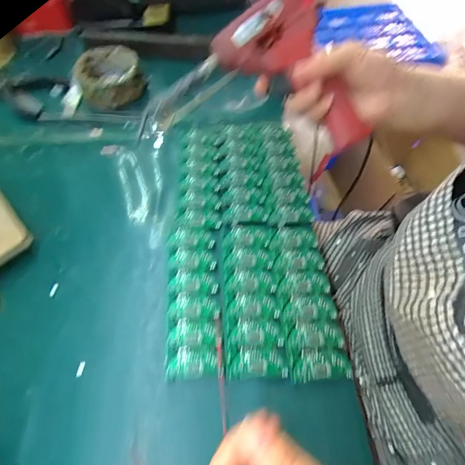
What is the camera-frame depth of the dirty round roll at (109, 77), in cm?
43.3
